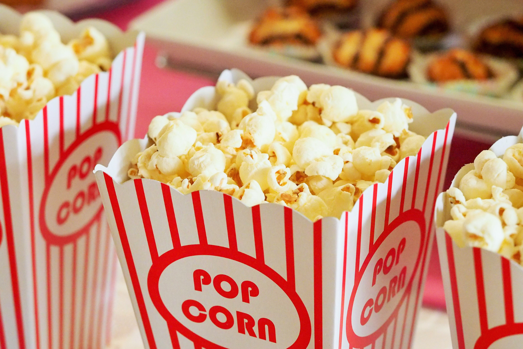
At what distance from the camera does the blurred pastry at (x=373, y=53) appear? Use centimeters.
49.1 cm
Tell me the distance from the camera to the popcorn piece at (x=259, y=127). Use centimeters.
28.7 cm
Compare the spot at (x=176, y=158) with the red oval logo at (x=77, y=186): which one is closer to the camera?
the spot at (x=176, y=158)
Tell me the distance from the viewpoint to the spot at (x=184, y=251). Use centimeters.
27.6 cm
distance camera the spot at (x=411, y=237)
Use centimeters.
29.7 cm
